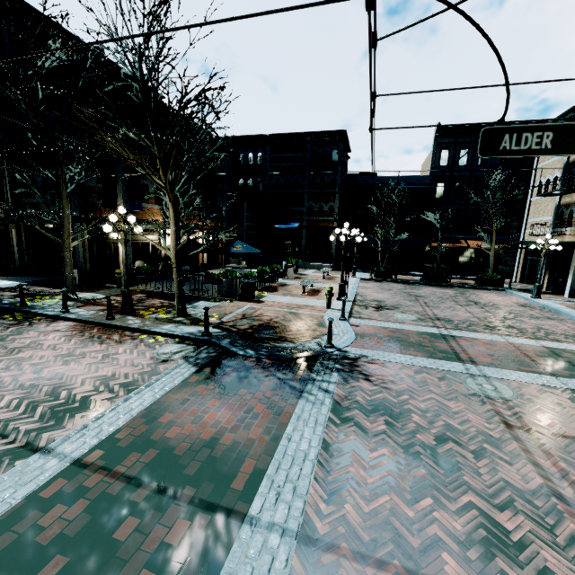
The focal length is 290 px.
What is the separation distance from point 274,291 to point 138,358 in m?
9.07

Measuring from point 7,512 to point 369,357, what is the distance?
7.03 meters

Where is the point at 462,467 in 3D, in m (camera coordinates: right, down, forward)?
(2.48, 2.56, 4.09)

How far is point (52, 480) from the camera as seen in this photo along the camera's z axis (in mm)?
3586

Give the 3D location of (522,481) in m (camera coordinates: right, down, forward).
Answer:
(3.19, 2.63, 3.90)

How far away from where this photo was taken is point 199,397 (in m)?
5.51

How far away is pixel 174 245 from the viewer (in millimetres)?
9359

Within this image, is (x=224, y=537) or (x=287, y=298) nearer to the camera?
(x=224, y=537)

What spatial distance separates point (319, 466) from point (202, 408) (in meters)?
2.32

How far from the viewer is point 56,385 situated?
5.71 m

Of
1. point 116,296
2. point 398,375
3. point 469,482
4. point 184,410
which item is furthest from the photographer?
point 116,296

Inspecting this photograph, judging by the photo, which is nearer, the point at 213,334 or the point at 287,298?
the point at 213,334

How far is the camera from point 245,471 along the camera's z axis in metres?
3.85

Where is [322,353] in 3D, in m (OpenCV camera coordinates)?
(0.93, 1.78, 7.75)

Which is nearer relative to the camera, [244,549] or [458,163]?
[244,549]

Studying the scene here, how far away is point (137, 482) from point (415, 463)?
3.76m

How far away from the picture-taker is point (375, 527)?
3184mm

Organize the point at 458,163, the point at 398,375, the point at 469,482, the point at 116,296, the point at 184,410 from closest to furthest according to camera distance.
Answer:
1. the point at 469,482
2. the point at 184,410
3. the point at 398,375
4. the point at 116,296
5. the point at 458,163

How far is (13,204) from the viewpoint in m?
15.6

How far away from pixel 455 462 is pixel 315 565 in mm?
2580

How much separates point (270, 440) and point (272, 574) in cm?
178

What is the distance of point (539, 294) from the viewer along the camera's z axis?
1659cm

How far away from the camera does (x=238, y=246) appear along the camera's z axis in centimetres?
1576
